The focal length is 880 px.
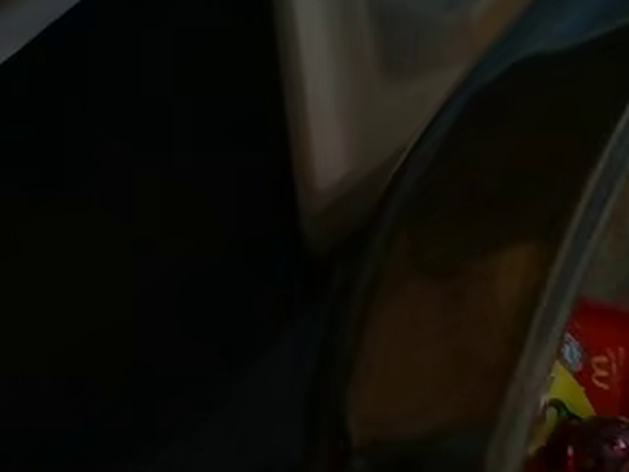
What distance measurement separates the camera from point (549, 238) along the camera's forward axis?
0.065 meters

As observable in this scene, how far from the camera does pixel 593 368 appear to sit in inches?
6.15

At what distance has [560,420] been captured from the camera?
15.1 cm

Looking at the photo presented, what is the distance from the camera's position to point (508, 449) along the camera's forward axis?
0.215ft

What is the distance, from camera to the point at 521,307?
6.6cm

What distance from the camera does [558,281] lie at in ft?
0.212

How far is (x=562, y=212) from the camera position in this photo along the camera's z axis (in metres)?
0.065

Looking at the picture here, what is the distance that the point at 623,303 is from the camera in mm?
158

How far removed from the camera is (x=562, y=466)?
0.147 meters
